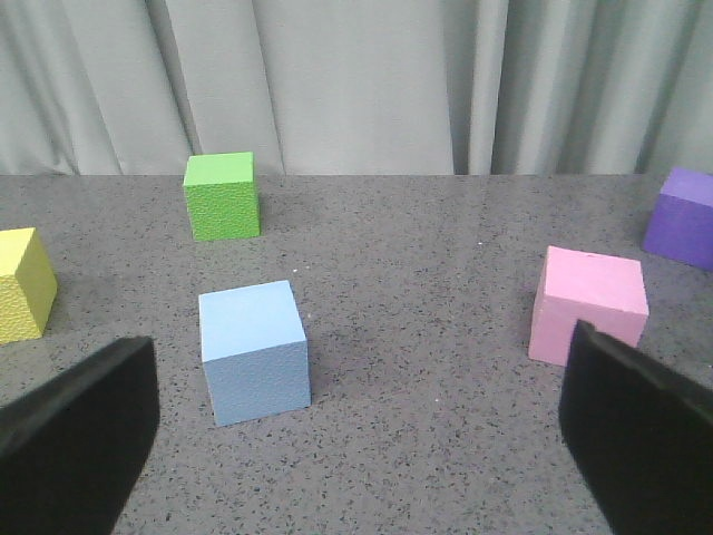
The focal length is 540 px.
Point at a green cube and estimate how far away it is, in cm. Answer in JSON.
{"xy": [218, 181], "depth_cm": 48.9}
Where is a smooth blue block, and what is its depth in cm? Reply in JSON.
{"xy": [253, 340], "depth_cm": 32.4}
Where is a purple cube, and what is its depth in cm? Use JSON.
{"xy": [680, 234], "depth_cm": 47.4}
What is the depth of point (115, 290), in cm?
45.9
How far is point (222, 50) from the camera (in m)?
0.544
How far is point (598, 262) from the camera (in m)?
0.385
